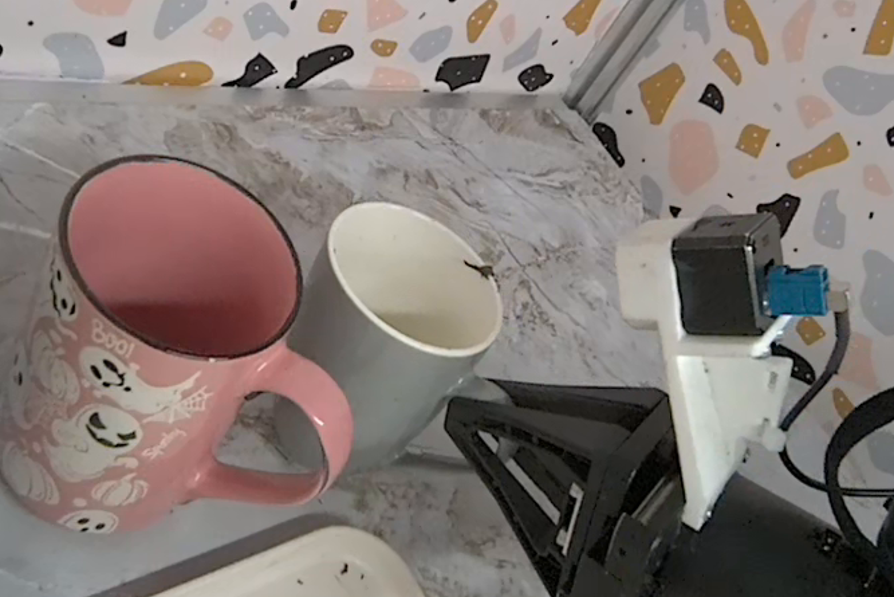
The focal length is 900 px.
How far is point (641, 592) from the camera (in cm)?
28.9
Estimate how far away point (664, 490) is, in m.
0.300
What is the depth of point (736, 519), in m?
0.301
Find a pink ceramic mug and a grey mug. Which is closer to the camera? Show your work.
Pink ceramic mug: pixel (172, 297), depth ≈ 36.0 cm
Grey mug: pixel (421, 268), depth ≈ 41.0 cm
Comparison: 36.0 < 41.0
Closer: pink ceramic mug
